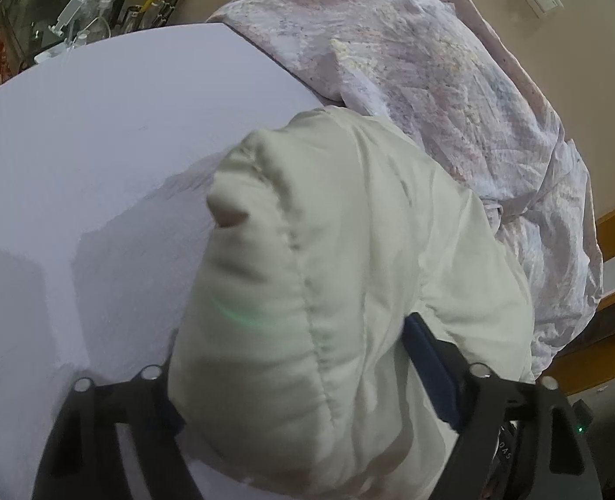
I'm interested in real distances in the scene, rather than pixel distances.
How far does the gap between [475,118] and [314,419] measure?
403 mm

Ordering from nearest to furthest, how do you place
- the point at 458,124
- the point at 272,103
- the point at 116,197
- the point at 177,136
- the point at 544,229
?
the point at 116,197 → the point at 177,136 → the point at 272,103 → the point at 458,124 → the point at 544,229

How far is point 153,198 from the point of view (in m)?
0.134

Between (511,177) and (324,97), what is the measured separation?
1.084ft

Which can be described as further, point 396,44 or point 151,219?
point 396,44

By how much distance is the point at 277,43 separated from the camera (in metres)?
0.269

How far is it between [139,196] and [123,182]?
1.4 cm

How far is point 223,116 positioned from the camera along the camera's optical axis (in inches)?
7.35

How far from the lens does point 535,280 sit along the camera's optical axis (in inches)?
16.00

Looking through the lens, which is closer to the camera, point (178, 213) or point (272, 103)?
point (178, 213)

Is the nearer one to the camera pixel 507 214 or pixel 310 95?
pixel 310 95

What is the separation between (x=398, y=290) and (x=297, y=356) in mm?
53

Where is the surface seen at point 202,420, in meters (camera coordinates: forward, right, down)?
(0.070, -0.035, 0.055)

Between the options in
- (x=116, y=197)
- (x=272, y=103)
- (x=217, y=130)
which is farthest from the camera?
(x=272, y=103)

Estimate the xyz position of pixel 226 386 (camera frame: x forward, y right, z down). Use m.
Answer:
(0.069, -0.024, 0.040)

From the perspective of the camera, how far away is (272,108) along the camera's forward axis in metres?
0.231

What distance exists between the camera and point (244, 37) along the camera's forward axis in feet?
0.876

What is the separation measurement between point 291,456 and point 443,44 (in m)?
0.429

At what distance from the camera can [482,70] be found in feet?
0.840

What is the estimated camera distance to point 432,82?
0.279 m

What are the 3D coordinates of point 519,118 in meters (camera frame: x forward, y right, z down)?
(0.286, 0.330, -0.207)

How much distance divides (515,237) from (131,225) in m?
0.554

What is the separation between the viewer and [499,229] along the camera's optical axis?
413 millimetres
